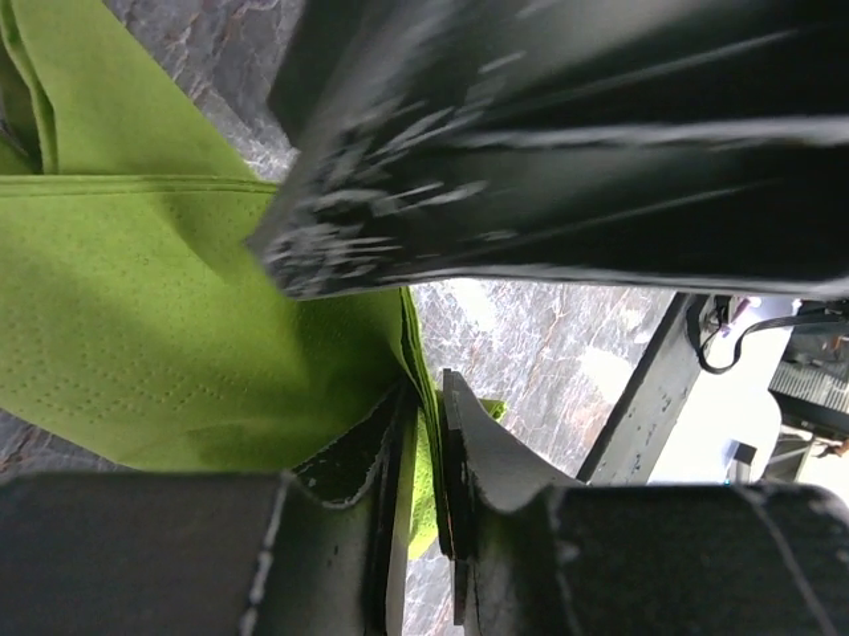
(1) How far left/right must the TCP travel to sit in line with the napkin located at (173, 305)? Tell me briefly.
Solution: 4.2 centimeters left.
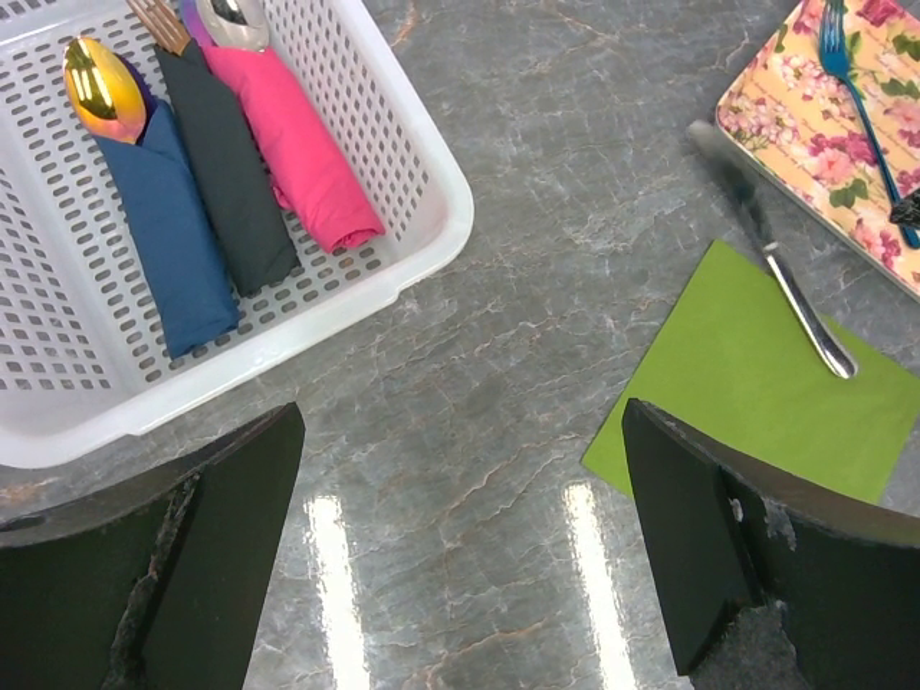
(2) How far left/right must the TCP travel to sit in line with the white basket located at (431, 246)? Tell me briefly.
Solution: 1.7 centimeters left.
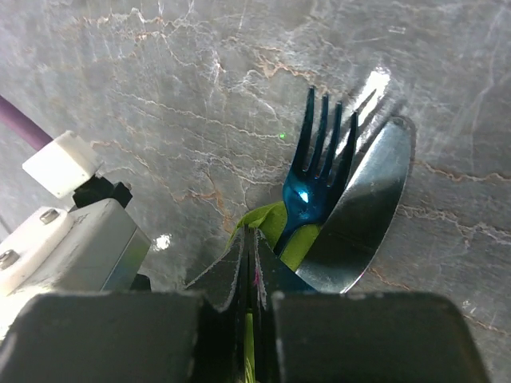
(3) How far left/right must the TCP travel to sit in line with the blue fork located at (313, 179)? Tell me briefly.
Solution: 2.5 centimeters right.
